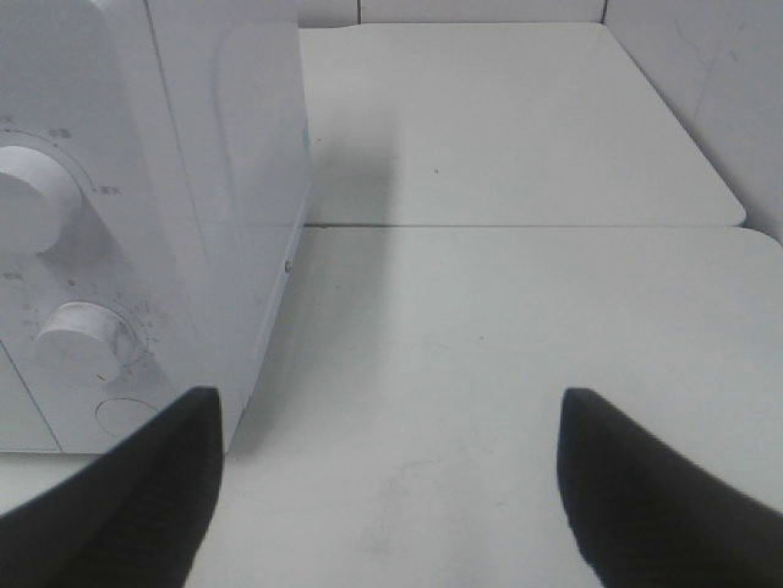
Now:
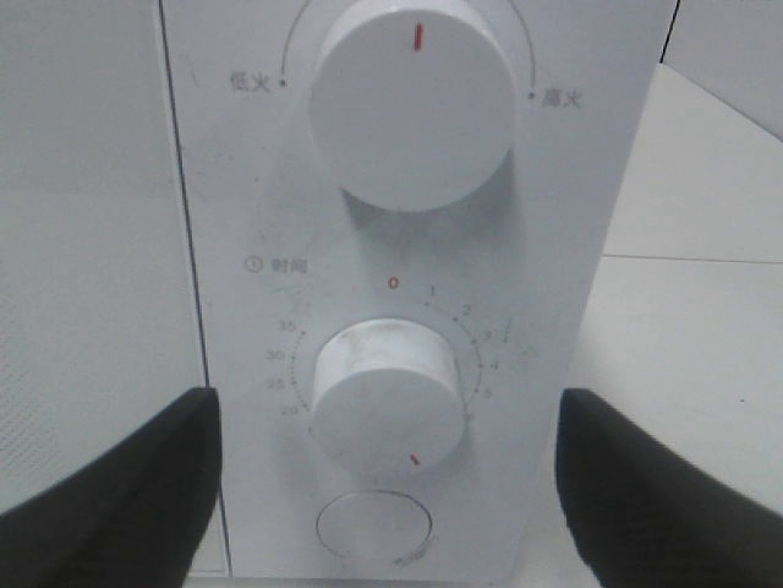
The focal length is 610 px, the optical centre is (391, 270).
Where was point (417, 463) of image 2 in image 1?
[103, 379]
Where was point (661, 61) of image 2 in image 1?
[597, 15]
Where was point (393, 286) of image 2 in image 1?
[72, 284]
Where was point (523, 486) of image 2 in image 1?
hidden
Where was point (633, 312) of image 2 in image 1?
[435, 270]
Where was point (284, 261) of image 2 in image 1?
[10, 274]
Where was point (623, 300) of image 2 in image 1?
[432, 260]
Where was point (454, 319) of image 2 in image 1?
[113, 300]
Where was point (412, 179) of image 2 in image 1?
[24, 239]
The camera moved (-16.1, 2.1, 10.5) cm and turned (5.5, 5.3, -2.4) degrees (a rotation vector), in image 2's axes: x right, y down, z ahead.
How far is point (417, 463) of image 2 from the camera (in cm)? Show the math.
Same point in image 1: (103, 379)
Lens distortion: small
With the camera's turn undone = (103, 379) rotated by (-5.5, -5.3, 2.4) degrees = (17, 434)
Disparity in x = 17 - 417 = -400 px
Pixels from centre = 17 - 391 = -374 px
Depth = (focal length · move right - pixels from centre · move ahead) / disparity = (610 · (-16.1) - (-374) · 10.5) / (-400) = (-9821 - (-3927)) / (-400) = -5894 / (-400) = 14.7 cm
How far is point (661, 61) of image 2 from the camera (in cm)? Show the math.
Same point in image 1: (597, 15)
Lens distortion: small
With the camera's turn undone = (597, 15) rotated by (-5.5, -5.3, 2.4) degrees = (539, 94)
Disparity in x = 539 - 661 = -122 px
Pixels from centre = 539 - 391 = 148 px
Depth = (focal length · move right - pixels from centre · move ahead) / disparity = (610 · (-16.1) - 148 · 10.5) / (-122) = (-9821 - 1554) / (-122) = -11375 / (-122) = 93.2 cm
